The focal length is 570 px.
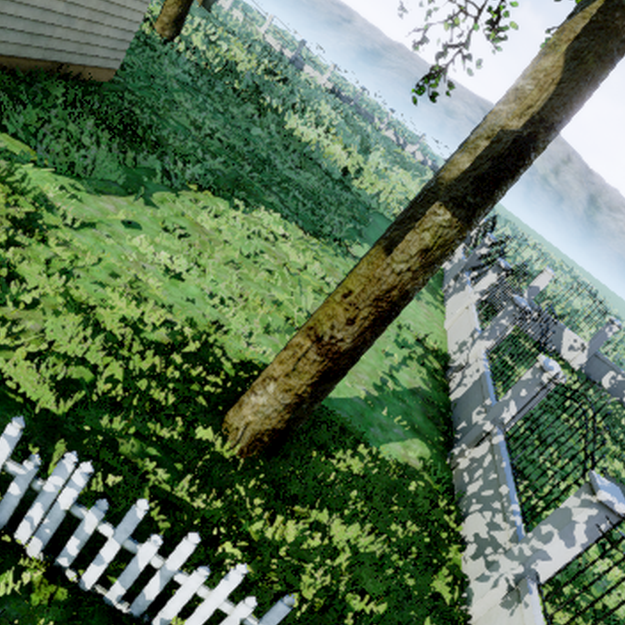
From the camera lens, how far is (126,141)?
12.0 metres

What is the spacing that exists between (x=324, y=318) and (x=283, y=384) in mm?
852

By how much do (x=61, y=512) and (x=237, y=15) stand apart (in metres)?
49.5

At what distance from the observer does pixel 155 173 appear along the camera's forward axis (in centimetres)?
1167

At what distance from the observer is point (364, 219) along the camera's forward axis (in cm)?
1944

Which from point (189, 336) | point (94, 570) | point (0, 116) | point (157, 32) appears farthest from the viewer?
point (157, 32)

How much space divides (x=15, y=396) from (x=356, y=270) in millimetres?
3409

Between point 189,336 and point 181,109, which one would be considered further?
point 181,109

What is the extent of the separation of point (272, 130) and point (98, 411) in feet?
59.2

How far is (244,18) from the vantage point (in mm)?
46427

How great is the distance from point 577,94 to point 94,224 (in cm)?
678

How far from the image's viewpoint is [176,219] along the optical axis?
1054cm

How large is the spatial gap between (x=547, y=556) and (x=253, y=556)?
10.6ft

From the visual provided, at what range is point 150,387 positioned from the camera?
6400 millimetres

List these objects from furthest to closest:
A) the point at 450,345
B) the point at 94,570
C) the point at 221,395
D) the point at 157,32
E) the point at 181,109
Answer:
the point at 157,32 > the point at 181,109 > the point at 450,345 > the point at 221,395 > the point at 94,570

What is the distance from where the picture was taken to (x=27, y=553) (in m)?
4.36

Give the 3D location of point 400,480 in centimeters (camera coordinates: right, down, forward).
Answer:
(128, 240, 803)

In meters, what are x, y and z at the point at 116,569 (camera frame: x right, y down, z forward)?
(-1.54, 2.05, 4.63)

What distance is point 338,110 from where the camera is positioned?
131ft

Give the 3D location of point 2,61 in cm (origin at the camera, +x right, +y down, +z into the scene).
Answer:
(-565, -461, 1093)

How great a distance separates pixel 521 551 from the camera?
6.30 meters

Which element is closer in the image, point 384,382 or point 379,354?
point 384,382

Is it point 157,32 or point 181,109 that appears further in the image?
point 157,32
